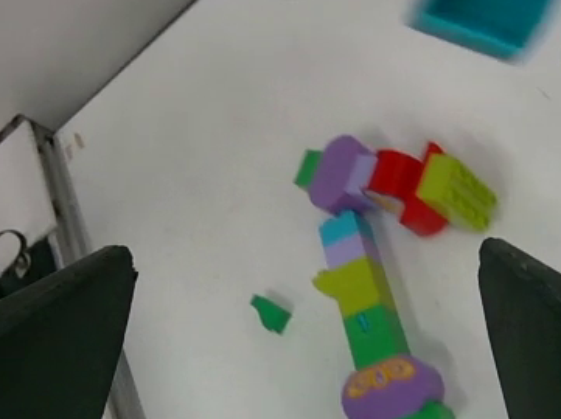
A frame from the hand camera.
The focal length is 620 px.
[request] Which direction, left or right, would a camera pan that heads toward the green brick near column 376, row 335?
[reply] Right
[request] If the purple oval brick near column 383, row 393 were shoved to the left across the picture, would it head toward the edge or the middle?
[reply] The middle
